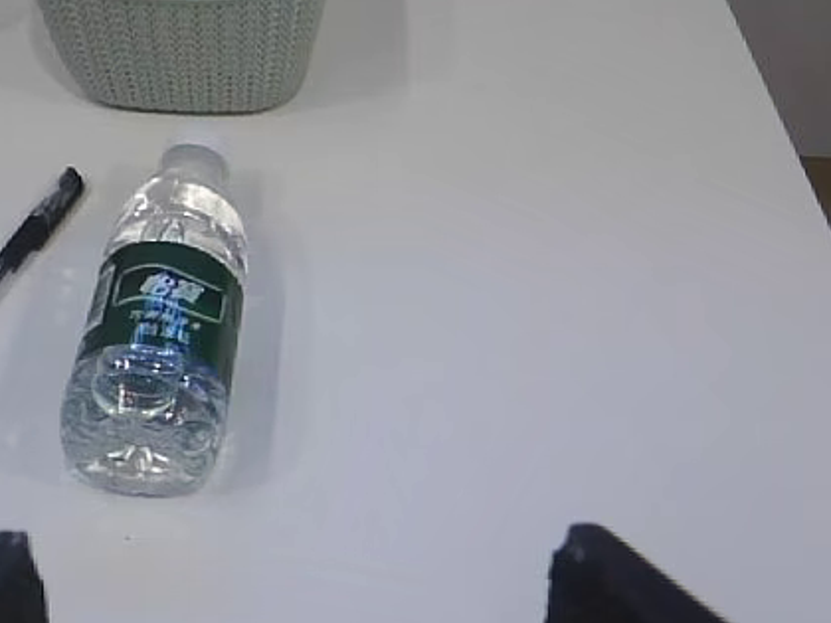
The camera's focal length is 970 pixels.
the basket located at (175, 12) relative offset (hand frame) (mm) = left 47, then up 29, then forward 385
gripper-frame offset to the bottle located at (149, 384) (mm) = left 46, then down 78, then forward 207
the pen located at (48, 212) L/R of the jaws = left
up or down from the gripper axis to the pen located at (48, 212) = down
